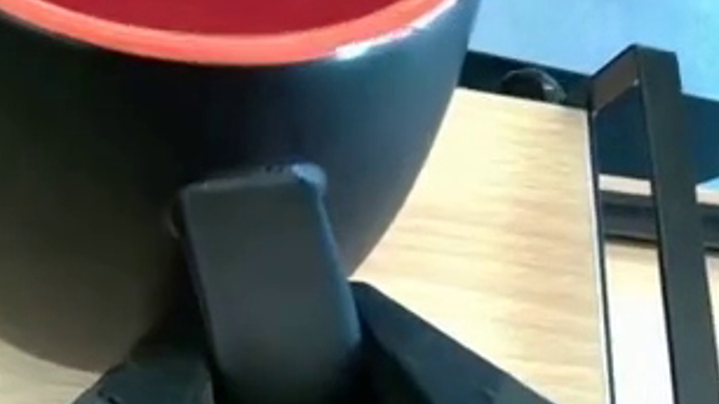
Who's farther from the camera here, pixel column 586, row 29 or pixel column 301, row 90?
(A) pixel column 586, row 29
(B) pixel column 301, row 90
A
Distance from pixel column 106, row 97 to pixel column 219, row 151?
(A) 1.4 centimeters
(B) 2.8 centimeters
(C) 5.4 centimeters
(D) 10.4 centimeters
A
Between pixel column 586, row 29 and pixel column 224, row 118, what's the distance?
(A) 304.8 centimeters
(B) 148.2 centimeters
B
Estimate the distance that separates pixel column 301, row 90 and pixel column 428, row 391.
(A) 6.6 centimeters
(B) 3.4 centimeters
B
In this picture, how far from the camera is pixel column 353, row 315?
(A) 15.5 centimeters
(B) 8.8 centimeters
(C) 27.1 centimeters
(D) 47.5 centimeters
B
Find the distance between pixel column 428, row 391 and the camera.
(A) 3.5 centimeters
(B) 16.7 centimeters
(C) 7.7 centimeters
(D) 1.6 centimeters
C
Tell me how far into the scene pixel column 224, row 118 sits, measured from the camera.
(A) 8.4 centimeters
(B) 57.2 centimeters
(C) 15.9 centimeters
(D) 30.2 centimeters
A
